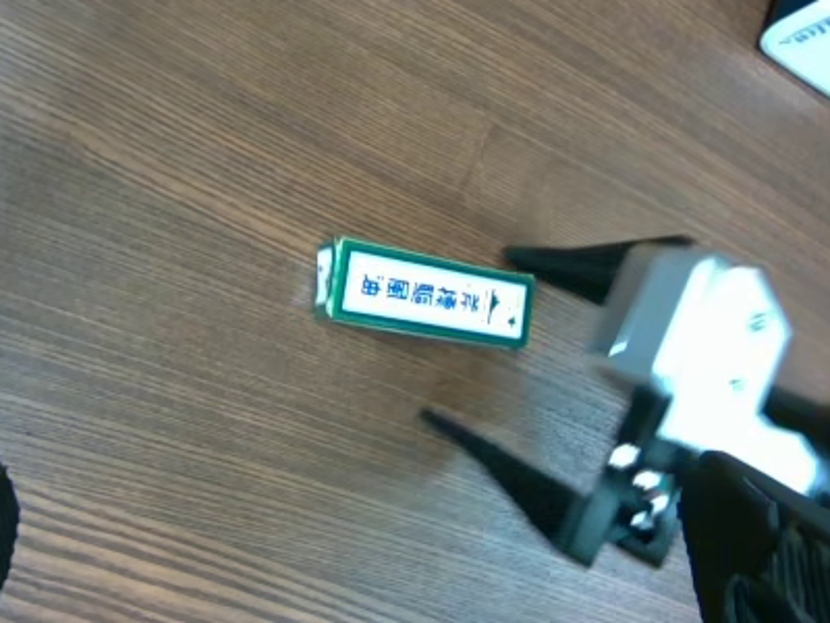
**how far ahead of the gripper tips is the white printed label at pixel (403, 291) along its axis
A rough figure will do.**
about 17 cm

**How far must the arm move sideways so the gripper is aligned with the white printed label at pixel (403, 291)? A rough figure will do.**
right 2 cm

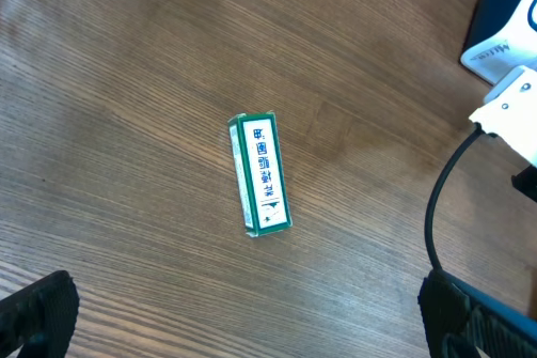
**how far ahead of the gripper tips is the white printed label at pixel (263, 155) along its axis
A rough figure will do.**
about 18 cm

**How far must the arm move sideways so the gripper is aligned with the white printed label at pixel (263, 155)? A rough figure will do.**
right 1 cm

